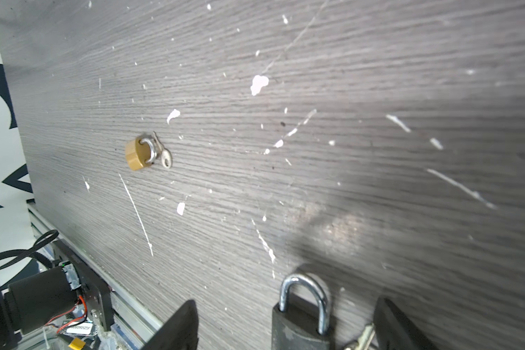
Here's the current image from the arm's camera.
I'm teleoperating. How do I nudge the gripper in its own frame to get to the black padlock @ (301, 342)?
Right: 0.007 m, down: 0.026 m and forward: 0.003 m.
